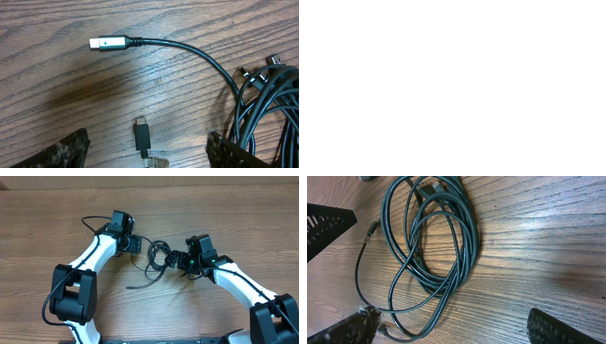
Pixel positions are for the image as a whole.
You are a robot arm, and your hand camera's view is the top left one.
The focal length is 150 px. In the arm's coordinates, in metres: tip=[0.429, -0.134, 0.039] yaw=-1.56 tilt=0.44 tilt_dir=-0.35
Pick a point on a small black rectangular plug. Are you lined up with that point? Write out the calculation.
Small black rectangular plug: at (142, 135)
Spot straight below the gripper: (141, 119)
Offset right in the picture ~ 0.000 m
Offset up in the picture ~ -0.012 m
Picture right, in the arm's axes = (cos(yaw), sin(yaw)) = (cos(-1.56), sin(-1.56)) = (0.011, -1.000)
Picture up, in the arm's axes = (-sin(yaw), cos(yaw)) = (1.000, 0.011)
Move = offset right * picture right + offset up * picture up = 0.000 * (0.011, -1.000) + (-0.012) * (1.000, 0.011) = (-0.012, 0.000) m
Target = tip + move = (0.429, -0.134) + (-0.012, 0.000) = (0.417, -0.134) m
Distance to move = sqrt((-0.012)**2 + 0.000**2) = 0.012 m
Lined up (within 0.02 m)? 0.012 < 0.02, so yes
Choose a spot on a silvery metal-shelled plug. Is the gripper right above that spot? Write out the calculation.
Silvery metal-shelled plug: at (108, 43)
Spot straight below the gripper: (141, 119)
Offset right in the picture ~ -0.027 m
Offset up in the picture ~ 0.065 m
Picture right, in the arm's axes = (cos(yaw), sin(yaw)) = (cos(-1.56), sin(-1.56)) = (0.011, -1.000)
Picture up, in the arm's axes = (-sin(yaw), cos(yaw)) = (1.000, 0.011)
Move = offset right * picture right + offset up * picture up = -0.027 * (0.011, -1.000) + 0.065 * (1.000, 0.011) = (0.065, 0.028) m
Target = tip + move = (0.429, -0.134) + (0.065, 0.028) = (0.494, -0.106) m
Distance to move = sqrt(0.065**2 + 0.028**2) = 0.071 m
Lined up (within 0.02 m)? 0.071 >= 0.02, so no
